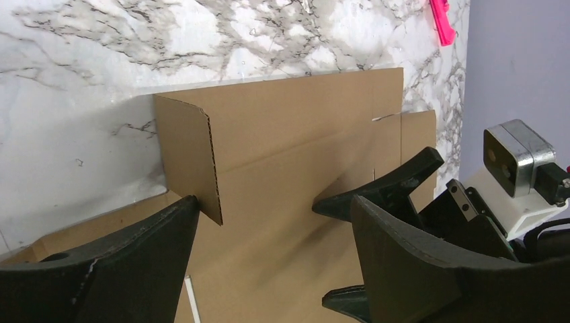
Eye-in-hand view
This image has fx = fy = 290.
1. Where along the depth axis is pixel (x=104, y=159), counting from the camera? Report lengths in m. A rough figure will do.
It's 0.15 m away.
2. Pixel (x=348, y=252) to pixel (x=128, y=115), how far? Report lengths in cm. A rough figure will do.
28 cm or so.
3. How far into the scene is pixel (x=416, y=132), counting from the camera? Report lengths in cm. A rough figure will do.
Roughly 44 cm from the viewpoint.
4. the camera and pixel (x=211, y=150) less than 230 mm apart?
Yes
